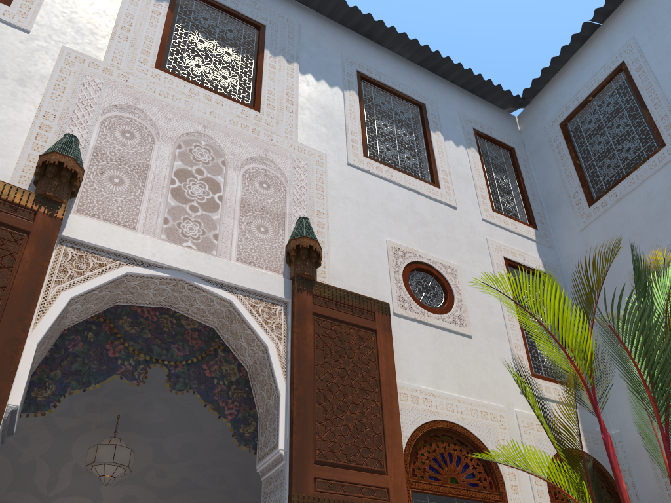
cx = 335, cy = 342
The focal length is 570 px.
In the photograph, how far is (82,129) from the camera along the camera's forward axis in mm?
2804

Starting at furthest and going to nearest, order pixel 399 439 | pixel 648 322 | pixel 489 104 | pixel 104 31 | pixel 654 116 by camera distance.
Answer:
pixel 489 104 → pixel 654 116 → pixel 104 31 → pixel 399 439 → pixel 648 322

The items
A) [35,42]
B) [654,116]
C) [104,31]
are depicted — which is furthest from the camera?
[654,116]

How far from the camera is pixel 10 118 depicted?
2641mm

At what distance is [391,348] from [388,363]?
11cm

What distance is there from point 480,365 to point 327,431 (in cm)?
125

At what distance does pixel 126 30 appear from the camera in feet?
10.9

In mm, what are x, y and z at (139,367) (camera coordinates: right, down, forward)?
(-904, 118, 2653)

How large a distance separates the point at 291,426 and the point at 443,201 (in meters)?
2.27

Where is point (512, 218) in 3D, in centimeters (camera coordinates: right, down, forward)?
(136, -95, 442)

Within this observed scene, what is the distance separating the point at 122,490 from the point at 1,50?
2.95m

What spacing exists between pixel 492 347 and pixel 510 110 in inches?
119

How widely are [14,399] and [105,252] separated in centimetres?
78

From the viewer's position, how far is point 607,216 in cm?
415

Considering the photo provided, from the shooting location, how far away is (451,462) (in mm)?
2953

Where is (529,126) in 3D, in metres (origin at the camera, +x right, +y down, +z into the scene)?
(1.75, -1.95, 5.18)

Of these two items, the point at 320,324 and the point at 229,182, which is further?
the point at 229,182

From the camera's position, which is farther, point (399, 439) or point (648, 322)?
point (399, 439)

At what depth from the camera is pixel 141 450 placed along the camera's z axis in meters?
4.52

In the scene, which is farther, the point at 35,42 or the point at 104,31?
the point at 104,31

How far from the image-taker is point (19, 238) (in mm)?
2292

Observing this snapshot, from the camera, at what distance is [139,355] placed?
2684 millimetres

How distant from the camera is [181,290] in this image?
2.73m
